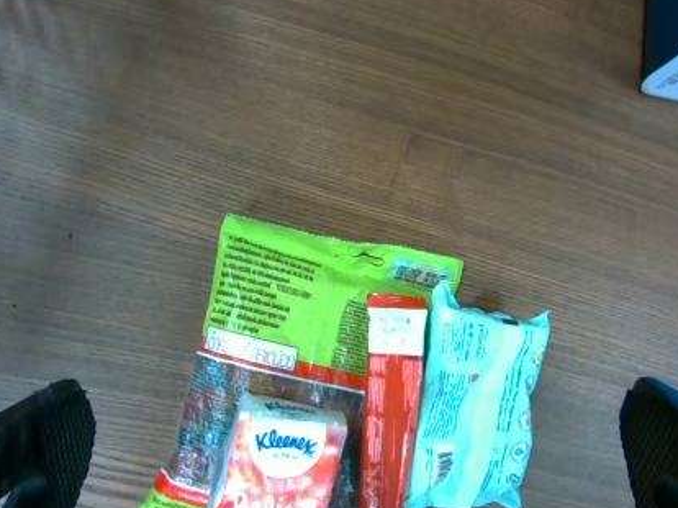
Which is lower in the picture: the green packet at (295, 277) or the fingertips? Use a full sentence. The fingertips are lower in the picture.
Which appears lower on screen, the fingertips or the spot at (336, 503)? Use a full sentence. The spot at (336, 503) is lower in the frame.
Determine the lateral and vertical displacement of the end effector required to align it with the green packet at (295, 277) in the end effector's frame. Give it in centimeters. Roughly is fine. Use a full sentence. To line the gripper up with the green packet at (295, 277) in its own frame, it should move 3 centimeters left and 8 centimeters down.
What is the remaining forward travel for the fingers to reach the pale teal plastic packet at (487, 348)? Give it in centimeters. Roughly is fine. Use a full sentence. Along the gripper's pointing direction, the pale teal plastic packet at (487, 348) lies ahead of the fingertips by 16 centimeters.
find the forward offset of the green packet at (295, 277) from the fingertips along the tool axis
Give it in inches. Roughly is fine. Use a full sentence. The approach-axis offset between the TCP and the green packet at (295, 277) is 7 inches.
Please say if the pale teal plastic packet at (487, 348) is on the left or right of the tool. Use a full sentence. Aligning the TCP with the pale teal plastic packet at (487, 348) requires a shift to the right.
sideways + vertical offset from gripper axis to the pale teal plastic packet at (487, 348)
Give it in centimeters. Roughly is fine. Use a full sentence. To center the pale teal plastic packet at (487, 348) on the tool axis, the gripper moves 7 centimeters right and 12 centimeters down.
